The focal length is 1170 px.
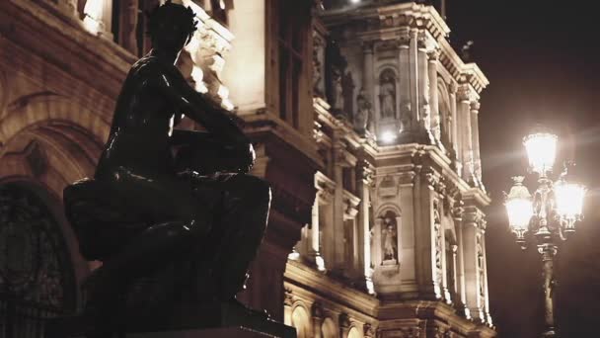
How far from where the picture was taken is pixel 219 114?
6426 millimetres

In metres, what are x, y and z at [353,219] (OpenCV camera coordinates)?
(1.84, 1.74, 40.12)

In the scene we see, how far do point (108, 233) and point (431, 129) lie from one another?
3890 centimetres

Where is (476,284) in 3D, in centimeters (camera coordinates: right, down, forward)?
(721, 471, 4809)

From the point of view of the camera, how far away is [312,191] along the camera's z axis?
2227 centimetres

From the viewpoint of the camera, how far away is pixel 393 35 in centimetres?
4428

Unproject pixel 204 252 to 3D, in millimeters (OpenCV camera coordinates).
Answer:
(-499, 437, 6152)

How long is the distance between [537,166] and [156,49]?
1361 centimetres

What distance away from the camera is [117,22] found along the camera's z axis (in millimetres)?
18859

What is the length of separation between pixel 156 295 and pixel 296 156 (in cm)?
1562

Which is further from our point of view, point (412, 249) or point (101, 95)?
point (412, 249)

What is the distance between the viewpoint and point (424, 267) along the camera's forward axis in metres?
41.6

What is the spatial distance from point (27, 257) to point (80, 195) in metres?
10.2

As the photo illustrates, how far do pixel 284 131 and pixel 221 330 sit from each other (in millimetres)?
15267

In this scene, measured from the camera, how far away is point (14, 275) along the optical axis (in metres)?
15.5

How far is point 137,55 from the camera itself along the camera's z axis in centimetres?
1891

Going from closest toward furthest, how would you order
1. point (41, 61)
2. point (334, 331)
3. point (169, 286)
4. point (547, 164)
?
point (169, 286)
point (41, 61)
point (547, 164)
point (334, 331)

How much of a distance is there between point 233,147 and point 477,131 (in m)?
45.6

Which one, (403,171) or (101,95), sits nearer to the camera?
(101,95)

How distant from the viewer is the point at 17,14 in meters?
14.8

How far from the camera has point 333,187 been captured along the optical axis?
38531mm

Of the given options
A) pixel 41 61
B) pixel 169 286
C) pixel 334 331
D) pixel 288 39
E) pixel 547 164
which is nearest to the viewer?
pixel 169 286

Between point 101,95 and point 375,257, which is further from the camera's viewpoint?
point 375,257
